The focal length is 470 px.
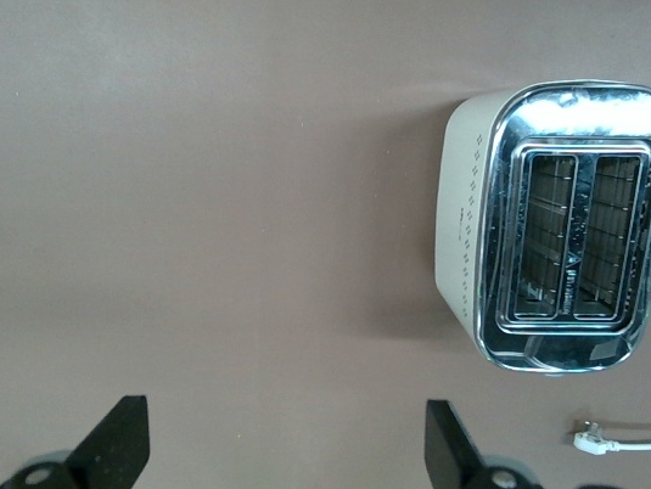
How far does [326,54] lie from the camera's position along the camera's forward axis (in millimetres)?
525

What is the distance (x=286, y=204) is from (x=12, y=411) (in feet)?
1.527

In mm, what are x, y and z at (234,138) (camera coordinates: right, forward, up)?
(-106, 546, 124)

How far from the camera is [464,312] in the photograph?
0.449 m

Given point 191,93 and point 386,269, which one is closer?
point 191,93

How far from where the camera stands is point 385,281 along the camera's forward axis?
1.928ft

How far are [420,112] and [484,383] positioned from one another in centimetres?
35.9

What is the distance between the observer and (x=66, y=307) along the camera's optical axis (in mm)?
592

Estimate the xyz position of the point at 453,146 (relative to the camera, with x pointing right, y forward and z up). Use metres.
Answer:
(0.133, 0.490, 0.102)

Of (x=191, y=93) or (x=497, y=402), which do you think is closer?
(x=191, y=93)

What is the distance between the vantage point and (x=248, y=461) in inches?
25.46

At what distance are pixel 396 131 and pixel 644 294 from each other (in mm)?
295

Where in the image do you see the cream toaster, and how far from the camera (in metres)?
[562,242], 0.402 metres

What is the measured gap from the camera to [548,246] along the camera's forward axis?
16.46 inches

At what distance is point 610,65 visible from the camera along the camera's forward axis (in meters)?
0.530

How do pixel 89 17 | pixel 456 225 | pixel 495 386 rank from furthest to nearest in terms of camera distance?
1. pixel 495 386
2. pixel 89 17
3. pixel 456 225

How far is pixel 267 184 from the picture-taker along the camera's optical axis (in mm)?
559

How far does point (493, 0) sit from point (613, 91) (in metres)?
0.214
